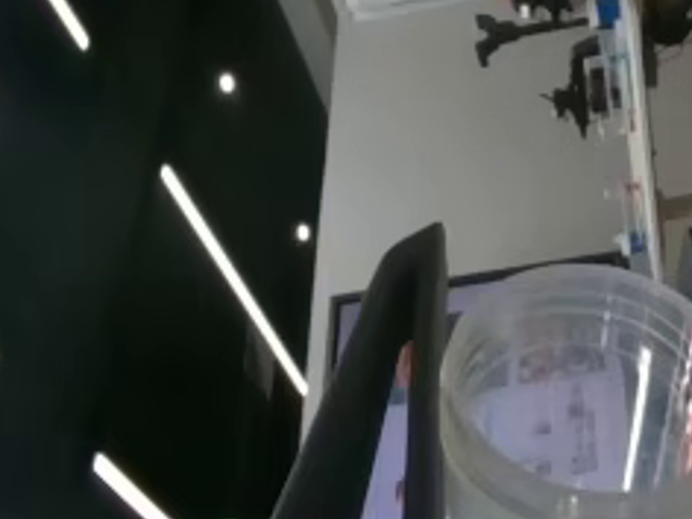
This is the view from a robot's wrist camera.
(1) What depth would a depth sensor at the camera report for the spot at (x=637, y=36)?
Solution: 232 centimetres.
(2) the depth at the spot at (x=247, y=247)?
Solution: The camera is 525 centimetres from the spot at (x=247, y=247).
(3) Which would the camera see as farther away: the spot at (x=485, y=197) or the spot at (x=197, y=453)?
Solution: The spot at (x=197, y=453) is further away.
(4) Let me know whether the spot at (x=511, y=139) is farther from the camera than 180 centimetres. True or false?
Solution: True.
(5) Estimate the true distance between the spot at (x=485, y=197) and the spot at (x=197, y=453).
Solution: My estimate is 190 centimetres.
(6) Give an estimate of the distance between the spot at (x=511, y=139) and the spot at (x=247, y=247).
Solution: Approximately 170 centimetres.
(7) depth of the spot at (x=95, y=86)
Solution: Looks like 454 centimetres.
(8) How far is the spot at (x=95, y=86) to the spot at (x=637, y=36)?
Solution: Roughly 290 centimetres in a straight line.
